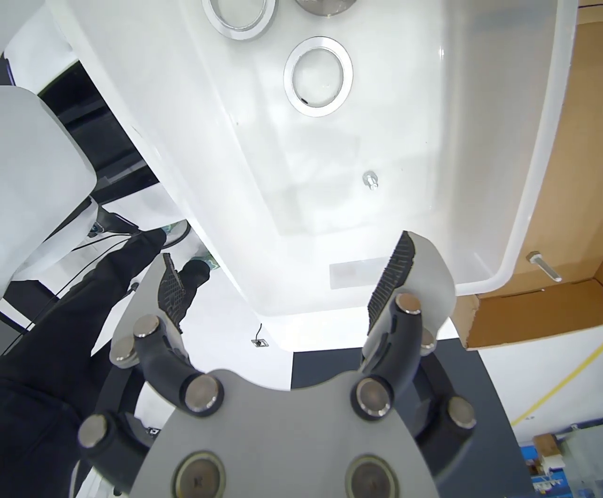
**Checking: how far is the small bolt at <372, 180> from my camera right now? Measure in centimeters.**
21.1 cm

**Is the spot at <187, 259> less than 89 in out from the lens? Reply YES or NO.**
YES

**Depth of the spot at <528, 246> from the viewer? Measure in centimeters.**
23.5 cm

